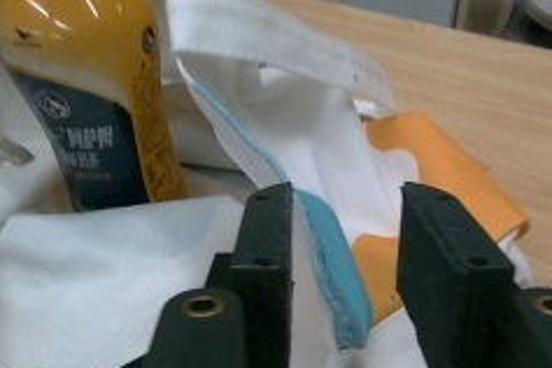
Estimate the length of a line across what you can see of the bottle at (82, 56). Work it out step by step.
Actual size: about 5.4 cm
Endpoints: (9, 71), (157, 42)
Apparent size = sqrt((157 - 9)^2 + (71 - 42)^2) = 151 px
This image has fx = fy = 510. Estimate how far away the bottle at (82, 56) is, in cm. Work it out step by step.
Distance = focal length * actual size / apparent size = 510 * 5.4 / 151 = 18.2 cm
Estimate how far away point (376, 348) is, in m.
0.168
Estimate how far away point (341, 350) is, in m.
0.120
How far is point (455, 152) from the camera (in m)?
0.228
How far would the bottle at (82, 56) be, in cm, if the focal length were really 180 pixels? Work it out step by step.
Distance = focal length * actual size / apparent size = 180 * 5.4 / 151 = 6.4 cm
